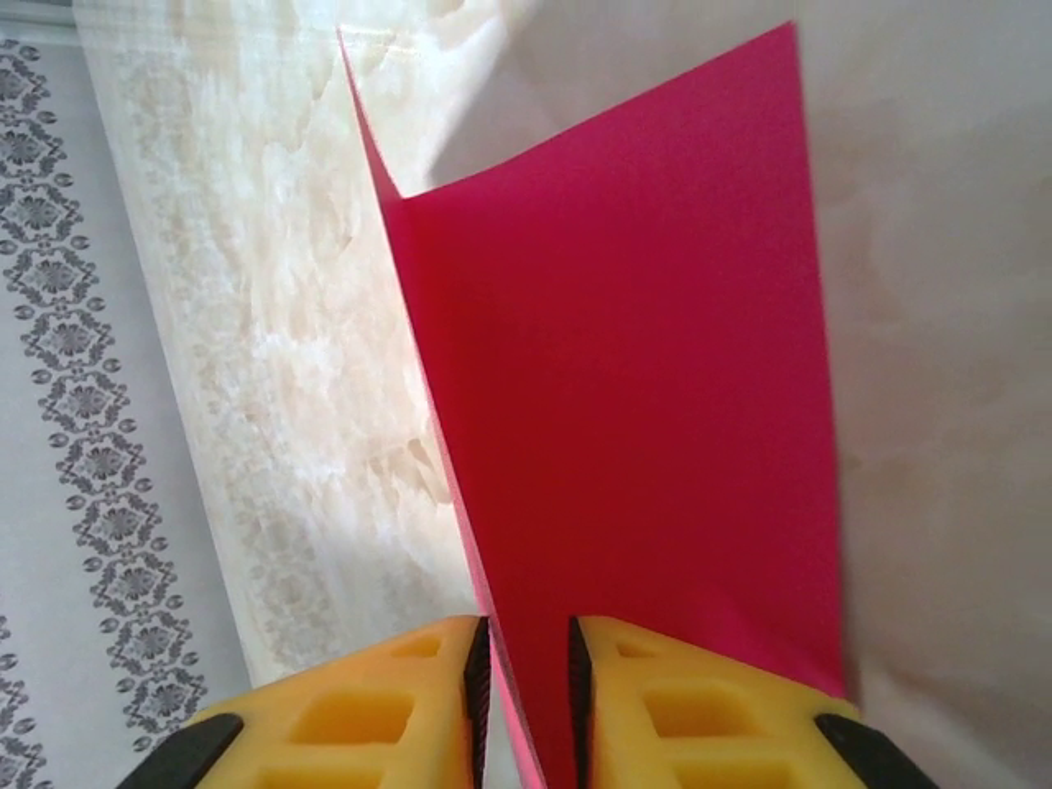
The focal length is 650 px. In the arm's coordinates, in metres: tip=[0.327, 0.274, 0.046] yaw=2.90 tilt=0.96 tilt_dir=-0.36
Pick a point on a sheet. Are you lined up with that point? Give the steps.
Sheet: at (658, 411)
Going straight down, the gripper lands at: (671, 574)
Gap right in the image ≈ -0.006 m
Gap up in the image ≈ 0.028 m
Image right, in the arm's axes = (cos(yaw), sin(yaw)) = (cos(2.90), sin(2.90)) = (-0.971, 0.239)
Image up, in the arm's axes = (-sin(yaw), cos(yaw)) = (-0.239, -0.971)
Move = gap right × image right + gap up × image up = -0.006 × (-0.971, 0.239) + 0.028 × (-0.239, -0.971) = (-0.001, -0.029) m
Goal = tip + move = (0.327, 0.274) + (-0.001, -0.029) = (0.326, 0.245) m
Distance to move = √((-0.001)² + (-0.029)²) = 0.029 m
Lined up (within 0.02 m)? 0.029 ≥ 0.02, so no
